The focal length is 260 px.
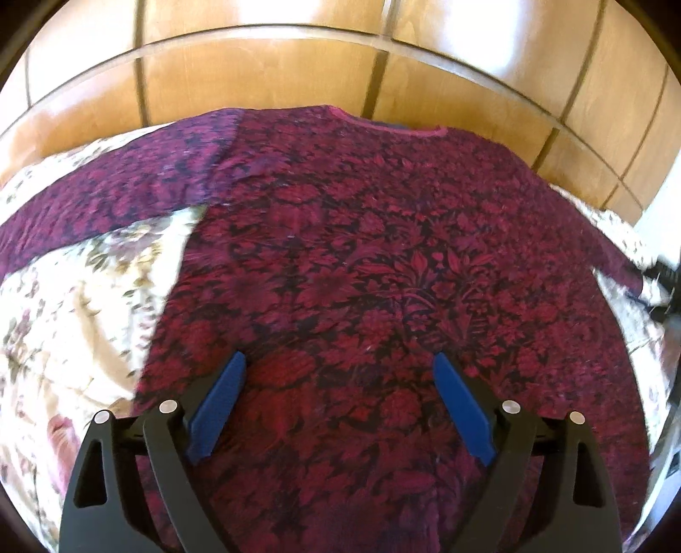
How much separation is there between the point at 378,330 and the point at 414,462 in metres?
0.062

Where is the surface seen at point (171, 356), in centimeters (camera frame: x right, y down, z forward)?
(-7.4, 3.2, 9.3)

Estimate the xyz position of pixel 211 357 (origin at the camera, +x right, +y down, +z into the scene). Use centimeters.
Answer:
(-5.5, 3.1, 9.8)

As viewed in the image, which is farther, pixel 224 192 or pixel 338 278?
pixel 224 192

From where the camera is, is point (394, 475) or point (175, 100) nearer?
point (394, 475)

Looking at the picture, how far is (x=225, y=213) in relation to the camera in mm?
148

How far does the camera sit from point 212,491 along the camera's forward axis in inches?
2.57

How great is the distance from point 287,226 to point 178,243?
0.078 m

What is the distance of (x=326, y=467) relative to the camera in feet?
0.257

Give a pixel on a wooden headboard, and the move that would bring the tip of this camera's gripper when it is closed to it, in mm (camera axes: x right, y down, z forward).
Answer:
[297, 72], offset (-63, -344, 156)

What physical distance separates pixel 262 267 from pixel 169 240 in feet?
0.270

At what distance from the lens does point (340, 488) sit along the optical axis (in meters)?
0.073

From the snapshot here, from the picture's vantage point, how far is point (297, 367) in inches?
4.11

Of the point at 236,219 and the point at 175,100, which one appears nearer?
the point at 236,219

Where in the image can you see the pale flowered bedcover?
(85, 289)

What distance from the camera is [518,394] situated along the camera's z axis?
0.104 m

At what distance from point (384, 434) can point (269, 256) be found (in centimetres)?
10.2

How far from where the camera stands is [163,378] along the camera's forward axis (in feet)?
0.284

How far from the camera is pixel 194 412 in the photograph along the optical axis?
0.063 metres
